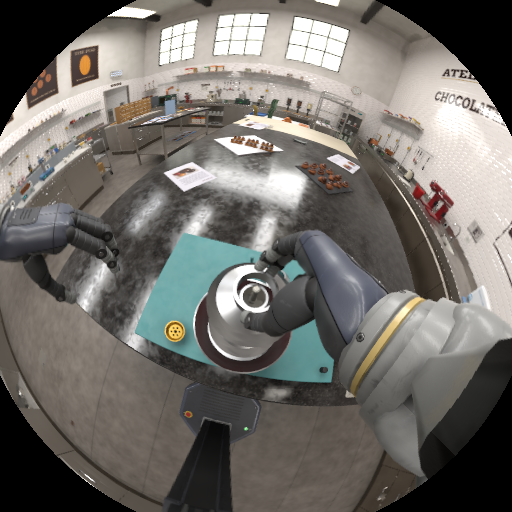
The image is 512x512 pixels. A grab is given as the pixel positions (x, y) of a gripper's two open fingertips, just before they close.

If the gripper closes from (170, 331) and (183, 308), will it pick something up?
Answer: No

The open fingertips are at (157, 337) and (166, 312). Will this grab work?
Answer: No

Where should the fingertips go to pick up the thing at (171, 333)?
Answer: [[170, 344], [182, 320]]

